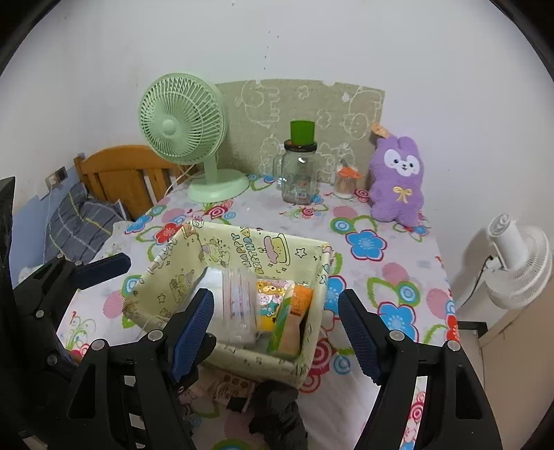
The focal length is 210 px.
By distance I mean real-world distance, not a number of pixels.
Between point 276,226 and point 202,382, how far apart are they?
1.037ft

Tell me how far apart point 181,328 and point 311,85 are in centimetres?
55.1

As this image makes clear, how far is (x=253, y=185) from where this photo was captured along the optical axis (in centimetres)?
56.7

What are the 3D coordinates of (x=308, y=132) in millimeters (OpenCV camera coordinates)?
(67, -210, 391)

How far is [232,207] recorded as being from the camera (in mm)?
489

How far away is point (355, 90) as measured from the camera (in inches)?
15.68

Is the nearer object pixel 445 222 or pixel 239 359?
pixel 239 359

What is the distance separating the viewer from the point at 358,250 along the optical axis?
37.0 cm

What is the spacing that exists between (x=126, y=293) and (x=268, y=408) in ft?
0.99

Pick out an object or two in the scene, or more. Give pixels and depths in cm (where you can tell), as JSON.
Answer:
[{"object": "pale yellow fabric bin", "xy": [222, 246], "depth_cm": 28.6}, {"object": "wooden chair", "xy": [121, 173], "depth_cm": 75.1}, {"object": "cotton swab jar", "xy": [346, 180], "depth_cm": 47.4}, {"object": "green desk fan", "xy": [184, 121], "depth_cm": 33.8}, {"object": "purple plush rabbit", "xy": [398, 180], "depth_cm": 39.4}, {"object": "white fan", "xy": [516, 263]}]

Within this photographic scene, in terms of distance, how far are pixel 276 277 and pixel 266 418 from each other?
0.610 ft

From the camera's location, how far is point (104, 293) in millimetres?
294

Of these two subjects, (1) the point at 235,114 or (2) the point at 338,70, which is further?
(1) the point at 235,114

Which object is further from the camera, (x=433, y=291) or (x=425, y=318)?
(x=433, y=291)

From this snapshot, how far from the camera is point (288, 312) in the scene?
19.1 centimetres

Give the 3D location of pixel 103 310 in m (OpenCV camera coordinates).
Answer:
(-0.301, 0.129, 0.266)

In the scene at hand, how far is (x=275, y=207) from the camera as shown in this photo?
0.48 meters

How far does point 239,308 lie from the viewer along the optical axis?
0.24 m
